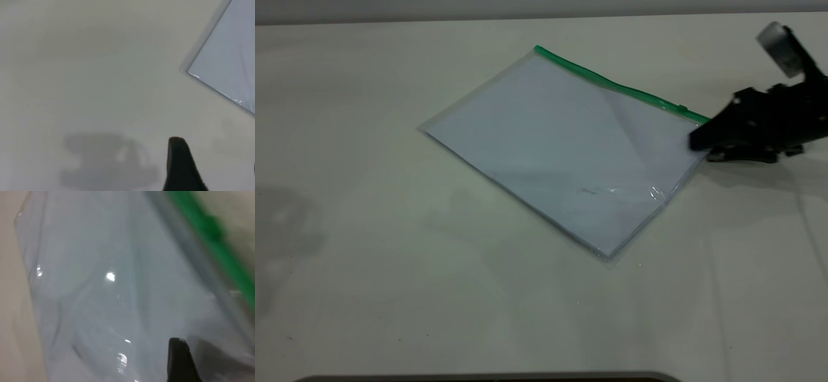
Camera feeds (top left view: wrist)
Depth to the bag at (227,59), please. In inches, please. -> 18.7
Range to point (64,124), in inches? -> 16.8
Estimate the true distance between point (108,20) and point (244,166). In inches, please. -> 14.5
how far away is point (61,111) from the camera in this shot
In inches, please. -> 17.0
Please give distance of point (16,13) from the bag at (227,59). In inches, please. -> 16.0
